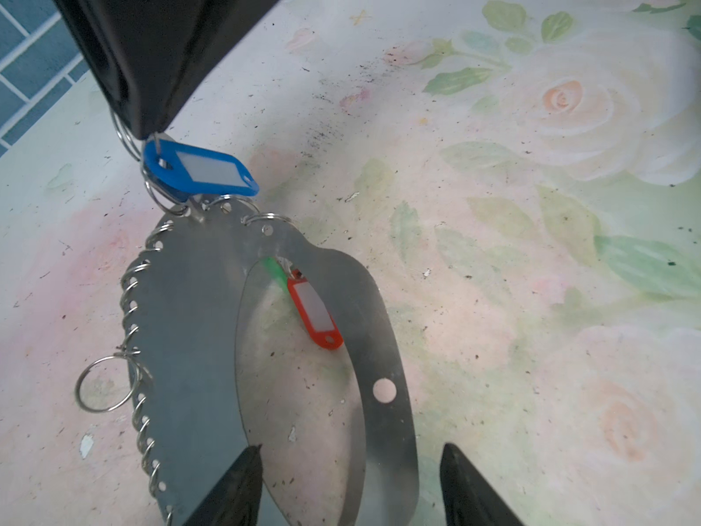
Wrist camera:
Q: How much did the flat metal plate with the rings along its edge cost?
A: The photo doesn't show what the metal plate cost, so I can't tell.
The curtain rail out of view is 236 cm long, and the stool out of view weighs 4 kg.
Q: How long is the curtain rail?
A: 236 cm
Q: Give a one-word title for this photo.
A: Keyrings
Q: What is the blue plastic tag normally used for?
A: It is normally used to label keys so they can be told apart.
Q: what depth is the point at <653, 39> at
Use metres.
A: Approximately 0.224 m.
